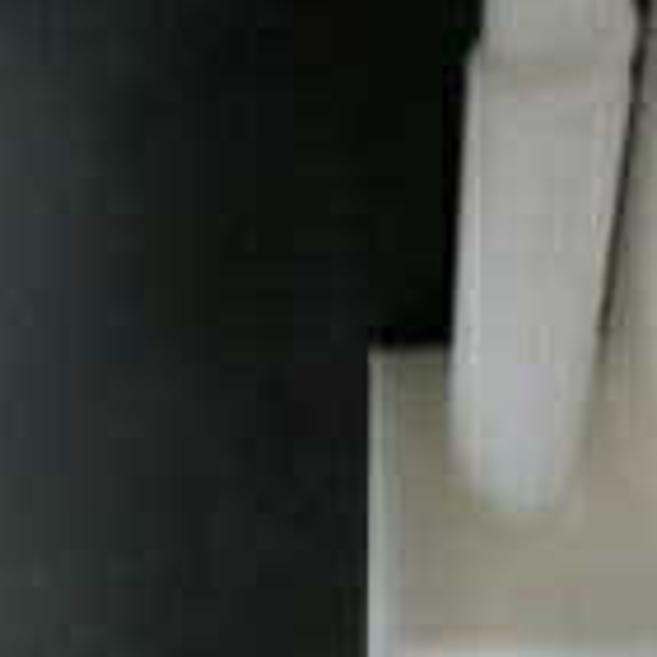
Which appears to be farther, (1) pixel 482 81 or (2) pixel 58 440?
(2) pixel 58 440

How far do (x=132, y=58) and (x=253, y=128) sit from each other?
1.5cm

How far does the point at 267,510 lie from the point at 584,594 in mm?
46

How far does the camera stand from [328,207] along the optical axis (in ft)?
0.302

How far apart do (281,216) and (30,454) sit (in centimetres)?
4.2

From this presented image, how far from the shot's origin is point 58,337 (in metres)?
0.097

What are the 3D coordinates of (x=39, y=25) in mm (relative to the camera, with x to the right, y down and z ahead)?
(-33, -19, 83)

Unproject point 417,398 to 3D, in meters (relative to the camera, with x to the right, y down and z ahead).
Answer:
(0.011, 0.005, 0.095)

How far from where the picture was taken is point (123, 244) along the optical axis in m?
0.093

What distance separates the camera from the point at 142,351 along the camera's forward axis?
0.098 metres

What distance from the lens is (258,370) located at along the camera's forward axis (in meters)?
0.100

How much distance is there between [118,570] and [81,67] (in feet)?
0.155

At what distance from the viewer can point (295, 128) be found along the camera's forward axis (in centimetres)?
8.8

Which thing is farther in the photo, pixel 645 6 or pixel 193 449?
pixel 193 449

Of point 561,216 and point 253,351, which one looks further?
point 253,351

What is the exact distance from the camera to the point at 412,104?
88mm

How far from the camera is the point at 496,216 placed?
76 mm

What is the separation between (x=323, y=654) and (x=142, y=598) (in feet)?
0.098

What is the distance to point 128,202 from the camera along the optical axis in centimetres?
9.1

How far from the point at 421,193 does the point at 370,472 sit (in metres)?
0.027

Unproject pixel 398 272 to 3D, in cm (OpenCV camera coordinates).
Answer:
(0.9, -0.4, 9.6)
